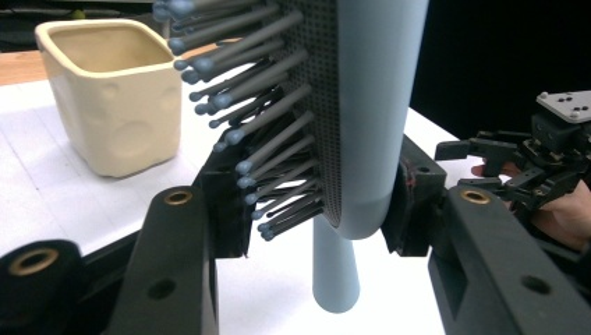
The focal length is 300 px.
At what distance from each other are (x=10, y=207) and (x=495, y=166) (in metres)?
0.47

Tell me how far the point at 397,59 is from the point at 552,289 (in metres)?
0.05

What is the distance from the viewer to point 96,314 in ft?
0.21

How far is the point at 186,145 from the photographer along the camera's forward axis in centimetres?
32.8

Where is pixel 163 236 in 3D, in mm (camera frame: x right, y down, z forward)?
(-29, 15, 65)

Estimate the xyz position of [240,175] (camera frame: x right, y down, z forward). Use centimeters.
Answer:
(-1.5, 0.2, 8.1)

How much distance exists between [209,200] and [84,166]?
0.26 metres

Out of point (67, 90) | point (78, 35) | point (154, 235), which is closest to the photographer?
point (154, 235)

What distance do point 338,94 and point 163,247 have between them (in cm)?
4.9

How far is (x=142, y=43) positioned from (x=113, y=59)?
30 millimetres

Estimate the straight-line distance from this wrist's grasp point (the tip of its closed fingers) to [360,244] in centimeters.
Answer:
22.0

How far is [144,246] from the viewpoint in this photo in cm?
6.2

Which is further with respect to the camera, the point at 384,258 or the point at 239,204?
the point at 384,258

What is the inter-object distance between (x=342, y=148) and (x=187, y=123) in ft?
1.03

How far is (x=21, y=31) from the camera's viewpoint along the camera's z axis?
1452mm

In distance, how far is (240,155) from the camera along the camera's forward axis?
0.09 meters

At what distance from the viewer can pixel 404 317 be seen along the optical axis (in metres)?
0.26

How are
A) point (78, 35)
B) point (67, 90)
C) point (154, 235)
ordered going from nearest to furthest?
1. point (154, 235)
2. point (67, 90)
3. point (78, 35)

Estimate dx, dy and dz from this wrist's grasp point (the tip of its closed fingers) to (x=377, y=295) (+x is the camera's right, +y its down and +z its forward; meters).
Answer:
(0.068, 0.118, 0.162)

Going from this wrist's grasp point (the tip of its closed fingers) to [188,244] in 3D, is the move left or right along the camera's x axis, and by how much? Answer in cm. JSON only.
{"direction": "left", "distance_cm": 2.7}

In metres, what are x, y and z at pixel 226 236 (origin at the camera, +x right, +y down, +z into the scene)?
(-0.020, 0.020, 0.086)

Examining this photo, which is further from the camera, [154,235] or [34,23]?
[34,23]

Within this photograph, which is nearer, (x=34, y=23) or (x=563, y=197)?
(x=563, y=197)

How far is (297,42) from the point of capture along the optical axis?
0.07 m

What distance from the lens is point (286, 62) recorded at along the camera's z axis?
0.07 meters

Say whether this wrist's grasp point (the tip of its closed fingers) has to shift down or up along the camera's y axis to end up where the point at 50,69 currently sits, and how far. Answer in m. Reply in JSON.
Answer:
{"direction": "up", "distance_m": 0.068}

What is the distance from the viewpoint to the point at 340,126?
0.236 feet
